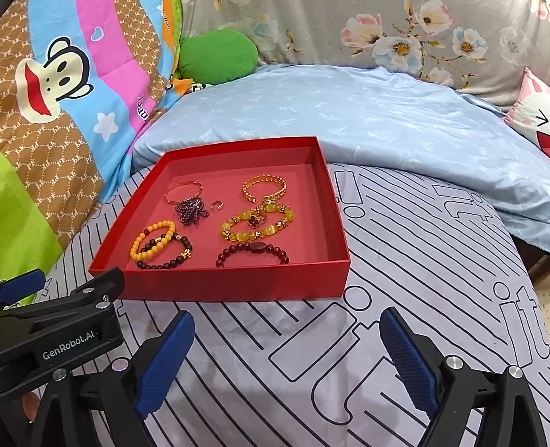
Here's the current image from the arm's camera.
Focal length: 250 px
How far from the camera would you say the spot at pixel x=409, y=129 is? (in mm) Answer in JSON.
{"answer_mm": 406}
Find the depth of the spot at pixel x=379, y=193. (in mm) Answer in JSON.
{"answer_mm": 309}
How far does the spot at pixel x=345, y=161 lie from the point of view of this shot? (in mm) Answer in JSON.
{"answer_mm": 368}
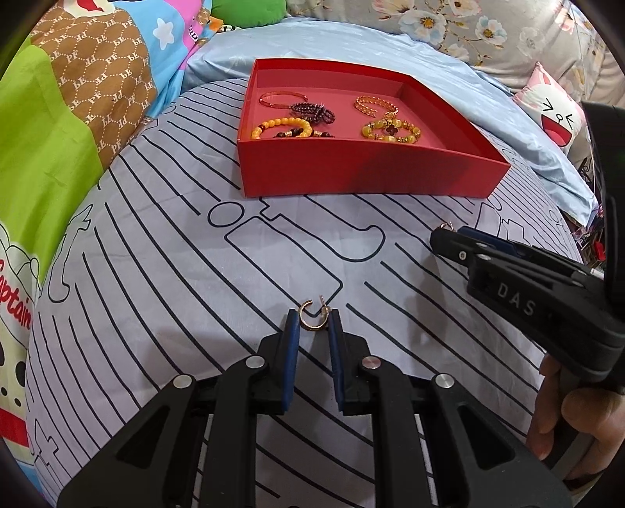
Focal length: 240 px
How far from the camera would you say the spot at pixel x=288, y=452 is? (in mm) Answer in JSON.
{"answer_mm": 89}
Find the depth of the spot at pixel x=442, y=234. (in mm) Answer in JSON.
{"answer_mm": 147}
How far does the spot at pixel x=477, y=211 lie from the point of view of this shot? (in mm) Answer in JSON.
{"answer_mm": 190}
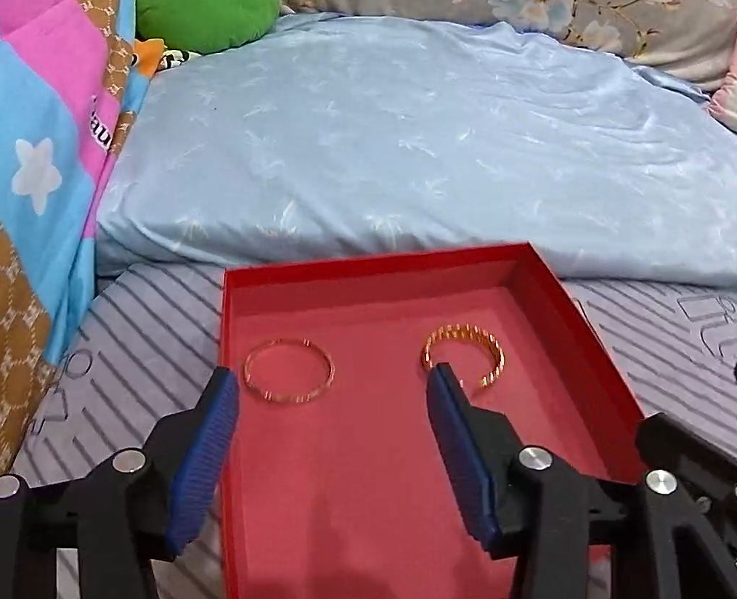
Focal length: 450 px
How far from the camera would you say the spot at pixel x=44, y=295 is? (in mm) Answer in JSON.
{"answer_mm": 277}
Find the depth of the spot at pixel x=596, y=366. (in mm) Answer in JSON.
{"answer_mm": 273}
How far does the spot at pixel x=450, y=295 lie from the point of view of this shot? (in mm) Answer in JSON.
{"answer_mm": 363}
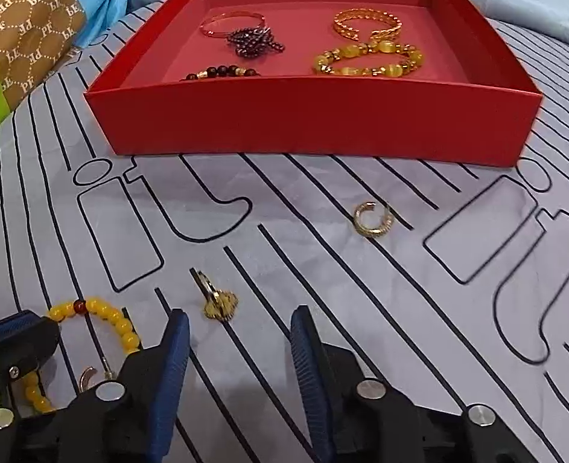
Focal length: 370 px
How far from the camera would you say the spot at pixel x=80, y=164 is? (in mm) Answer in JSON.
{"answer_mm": 214}
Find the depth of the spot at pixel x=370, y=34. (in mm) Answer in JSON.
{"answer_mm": 279}
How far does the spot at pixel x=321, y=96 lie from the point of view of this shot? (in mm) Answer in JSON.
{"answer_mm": 163}
